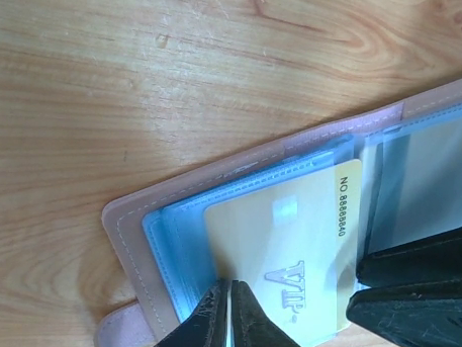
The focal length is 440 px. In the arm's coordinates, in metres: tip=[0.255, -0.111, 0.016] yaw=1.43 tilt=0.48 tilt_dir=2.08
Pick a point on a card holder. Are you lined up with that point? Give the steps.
Card holder: at (434, 144)
Spot straight below the gripper: (216, 271)
Offset right in the picture ≈ 0.077 m
Offset up in the picture ≈ 0.042 m
Picture right, in the arm's axes = (cos(yaw), sin(yaw)) = (cos(1.43), sin(1.43)) = (0.140, 0.990)
Picture up, in the arm's axes = (-sin(yaw), cos(yaw)) = (-0.990, 0.140)
Move = offset right · picture right + offset up · picture up = 0.077 · (0.140, 0.990) + 0.042 · (-0.990, 0.140) = (-0.031, 0.082) m
Goal = tip + move = (0.255, -0.111) + (-0.031, 0.082) = (0.224, -0.029) m
Length of the move = √((-0.031)² + 0.082²) = 0.088 m
Lined up (within 0.02 m)? 0.088 ≥ 0.02, so no
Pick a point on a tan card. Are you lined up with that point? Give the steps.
Tan card: at (282, 232)
Spot straight below the gripper: (216, 271)
Offset right in the picture ≈ 0.019 m
Offset up in the picture ≈ 0.020 m
Picture right, in the arm's axes = (cos(yaw), sin(yaw)) = (cos(1.43), sin(1.43)) = (0.140, 0.990)
Picture up, in the arm's axes = (-sin(yaw), cos(yaw)) = (-0.990, 0.140)
Move = offset right · picture right + offset up · picture up = 0.019 · (0.140, 0.990) + 0.020 · (-0.990, 0.140) = (-0.017, 0.022) m
Goal = tip + move = (0.255, -0.111) + (-0.017, 0.022) = (0.238, -0.089) m
Length of the move = √((-0.017)² + 0.022²) = 0.028 m
Lined up (within 0.02 m)? 0.028 ≥ 0.02, so no
